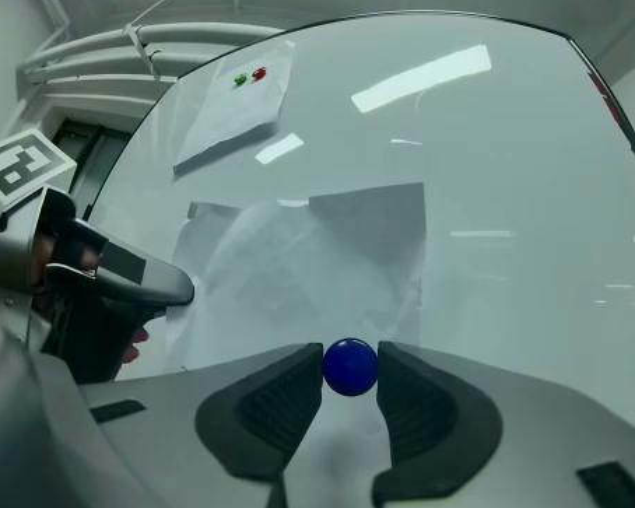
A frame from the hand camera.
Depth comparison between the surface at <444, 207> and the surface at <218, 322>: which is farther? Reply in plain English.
I'd go with the surface at <218, 322>.

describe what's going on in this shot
A gripper holds a round blue object in front of a glossy white board with two sheets of paper on it, while a second hand-held gripper reaches in from the left.

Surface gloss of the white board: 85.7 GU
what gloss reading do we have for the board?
The board's surface gloss is 85.7 GU.

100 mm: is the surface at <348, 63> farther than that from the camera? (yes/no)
yes

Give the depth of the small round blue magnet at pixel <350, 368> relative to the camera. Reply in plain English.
I'd estimate 102 mm.

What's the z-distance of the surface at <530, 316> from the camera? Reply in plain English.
Somewhere near 92 mm.

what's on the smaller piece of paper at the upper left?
A green magnet and a red magnet are next to each other on that paper.

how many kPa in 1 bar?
1 bar is 100 kPa.

